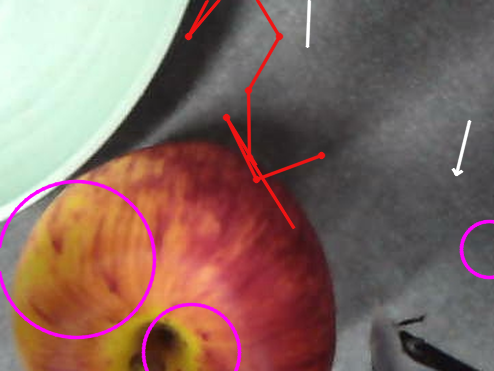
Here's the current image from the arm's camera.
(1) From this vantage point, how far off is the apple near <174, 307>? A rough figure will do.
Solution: 11 cm
